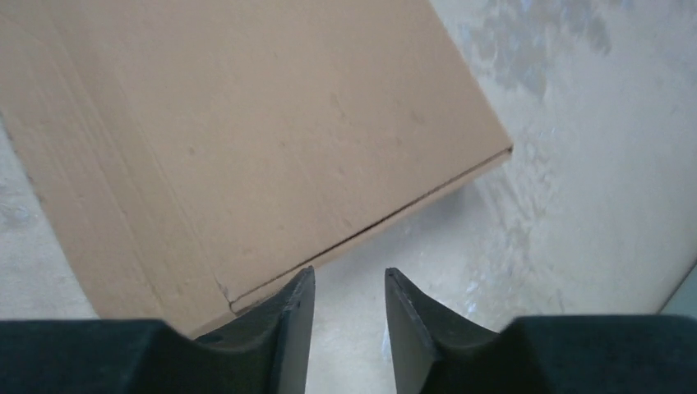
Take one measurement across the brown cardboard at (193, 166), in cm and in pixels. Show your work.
Physical size ≈ 24.1 cm
Edge pixels: (25, 166), (492, 166)
Size in the image = 492 - 25 = 467 px
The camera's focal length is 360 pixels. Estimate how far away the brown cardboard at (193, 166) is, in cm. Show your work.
Depth = focal length * physical size / size in the image = 360 * 24.1 / 467 = 18.6 cm
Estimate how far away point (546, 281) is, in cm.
27.1
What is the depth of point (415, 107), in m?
0.205
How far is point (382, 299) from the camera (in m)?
0.248
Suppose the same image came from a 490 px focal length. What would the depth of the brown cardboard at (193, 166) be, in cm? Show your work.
Depth = focal length * physical size / size in the image = 490 * 24.1 / 467 = 25.3 cm
